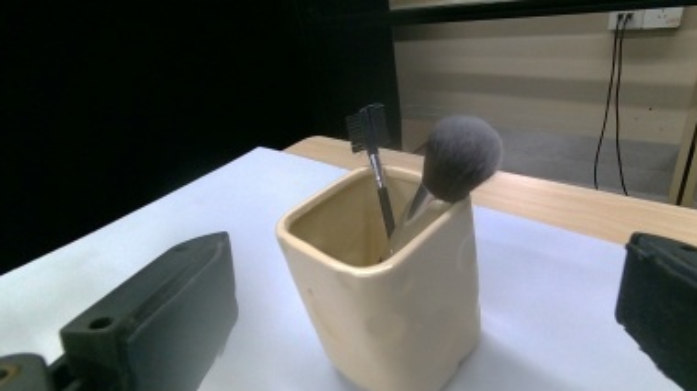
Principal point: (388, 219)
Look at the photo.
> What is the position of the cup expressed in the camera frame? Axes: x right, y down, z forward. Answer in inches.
0.1, 1.4, 6.8
